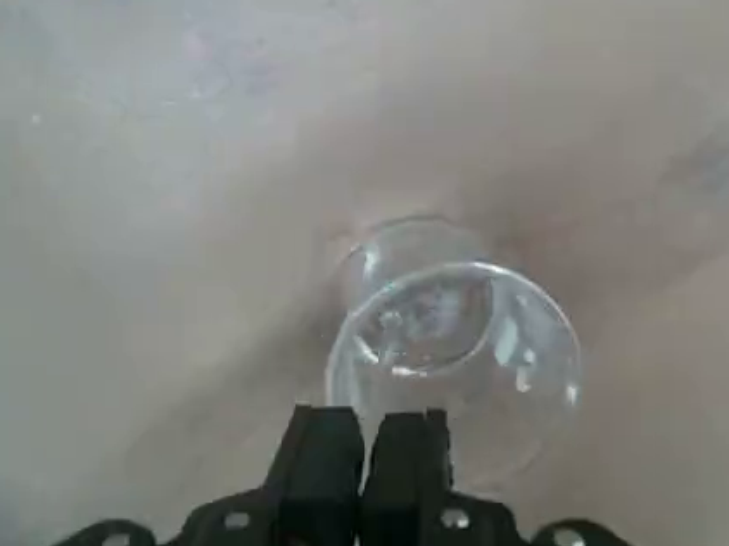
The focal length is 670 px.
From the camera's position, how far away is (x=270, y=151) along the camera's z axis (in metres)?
0.28

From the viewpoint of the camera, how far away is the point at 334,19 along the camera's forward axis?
26.7cm

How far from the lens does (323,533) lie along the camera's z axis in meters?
0.11

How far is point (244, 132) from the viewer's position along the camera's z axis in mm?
276

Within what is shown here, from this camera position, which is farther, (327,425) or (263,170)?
(263,170)

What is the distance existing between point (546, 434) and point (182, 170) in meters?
0.20

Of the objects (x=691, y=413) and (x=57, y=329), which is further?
(x=691, y=413)

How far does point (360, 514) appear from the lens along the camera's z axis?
0.12 metres

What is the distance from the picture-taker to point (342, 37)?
0.881 feet

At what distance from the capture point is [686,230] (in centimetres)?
29.5

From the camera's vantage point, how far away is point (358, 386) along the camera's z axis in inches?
11.76

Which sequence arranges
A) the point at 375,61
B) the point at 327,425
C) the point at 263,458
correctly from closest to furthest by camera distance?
1. the point at 327,425
2. the point at 375,61
3. the point at 263,458

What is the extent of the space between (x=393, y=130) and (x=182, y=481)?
0.604ft

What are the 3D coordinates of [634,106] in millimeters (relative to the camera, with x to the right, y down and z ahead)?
(118, -73, 280)

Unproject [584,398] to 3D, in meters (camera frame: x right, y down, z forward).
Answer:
(0.105, 0.059, 0.314)

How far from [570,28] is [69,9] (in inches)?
7.96

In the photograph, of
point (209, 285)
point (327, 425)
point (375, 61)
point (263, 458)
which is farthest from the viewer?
point (263, 458)

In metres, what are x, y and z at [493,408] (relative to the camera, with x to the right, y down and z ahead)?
(0.059, 0.062, 0.305)

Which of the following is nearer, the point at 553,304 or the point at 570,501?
the point at 553,304

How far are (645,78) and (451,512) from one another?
23.7cm

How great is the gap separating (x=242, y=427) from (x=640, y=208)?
0.670ft

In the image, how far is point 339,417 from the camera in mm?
142

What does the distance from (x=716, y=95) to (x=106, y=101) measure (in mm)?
259
